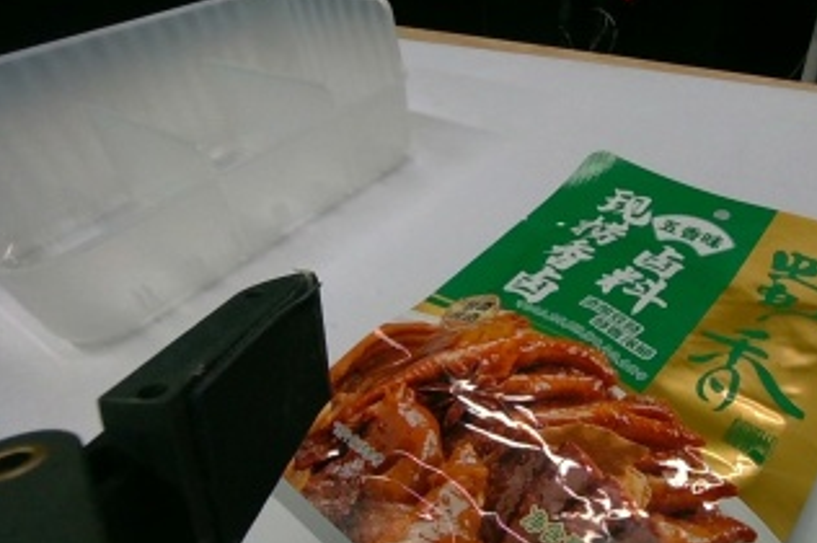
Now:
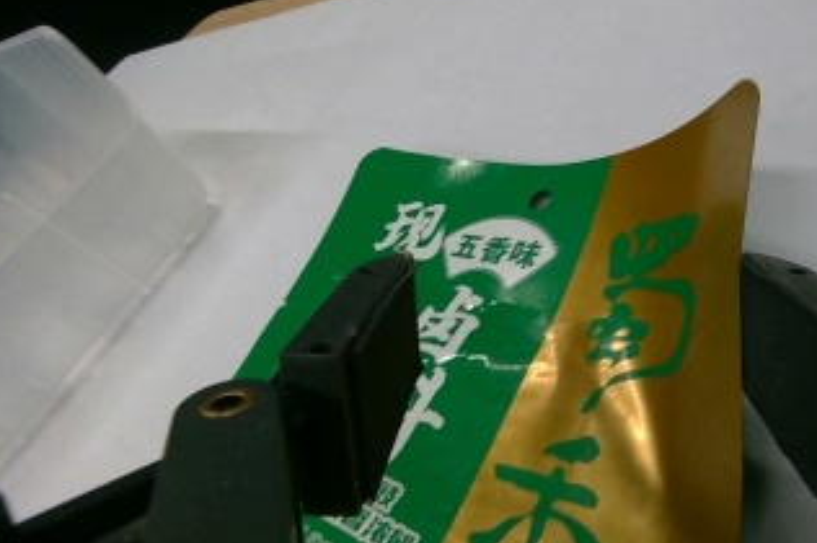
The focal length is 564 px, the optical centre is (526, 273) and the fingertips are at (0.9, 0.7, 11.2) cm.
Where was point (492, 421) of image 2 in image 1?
[699, 312]
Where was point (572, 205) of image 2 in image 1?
[746, 225]
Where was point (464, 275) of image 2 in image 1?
[668, 241]
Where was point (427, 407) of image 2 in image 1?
[656, 295]
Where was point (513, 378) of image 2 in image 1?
[710, 297]
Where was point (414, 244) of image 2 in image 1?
[629, 214]
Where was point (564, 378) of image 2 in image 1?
[744, 305]
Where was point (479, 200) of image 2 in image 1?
[677, 203]
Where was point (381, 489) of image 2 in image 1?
[629, 325]
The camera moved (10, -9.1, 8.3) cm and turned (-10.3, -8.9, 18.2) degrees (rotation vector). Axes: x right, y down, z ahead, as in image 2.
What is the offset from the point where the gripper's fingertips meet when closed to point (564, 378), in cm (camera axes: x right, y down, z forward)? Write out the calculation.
Same point in image 1: (744, 305)
Lens distortion: small
Without the rotation = (744, 305) rotated by (10.3, 8.9, -18.2) degrees = (838, 112)
Shift in x = 838 − 564 = 274 px
Pixels from centre = 838 − 526 = 312 px
Depth = (focal length × move right − pixels from centre × move ahead) ÷ shift = (564 × 10 − 312 × 8.3) ÷ 274 = (5640 − 2589.6) ÷ 274 = 3050.4 ÷ 274 = 11.1 cm
Right of the camera = (x − centre x) × depth ÷ focal length = (564 − 526) × 11.1 ÷ 564 = 0.7 cm
Down from the camera = (y − centre y) × depth ÷ focal length = (378 − 273) × 11.1 ÷ 564 = 2.1 cm
From the fingertips = (right, down, depth) − fingertips = (0.7, 2.1, 11.1) − (0.9, 0.7, 11.2) = (-0.2, 1.4, -0.1) cm
Between the fingers? maybe
